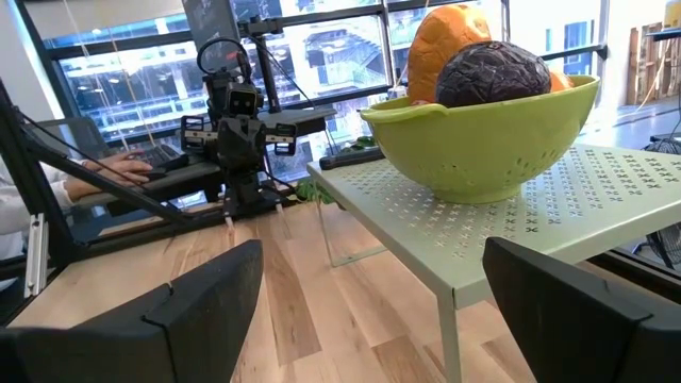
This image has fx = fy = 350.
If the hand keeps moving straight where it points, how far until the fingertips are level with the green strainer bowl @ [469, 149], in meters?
0.089
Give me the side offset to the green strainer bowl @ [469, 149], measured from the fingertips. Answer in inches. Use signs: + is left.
-2.2
